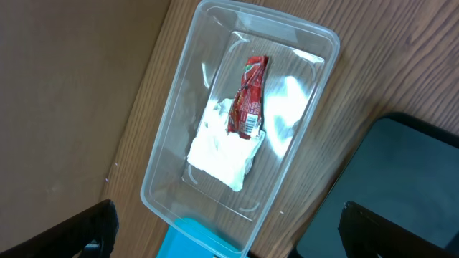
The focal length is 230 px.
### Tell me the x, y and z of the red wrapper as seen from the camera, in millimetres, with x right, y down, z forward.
[29, -19, 353]

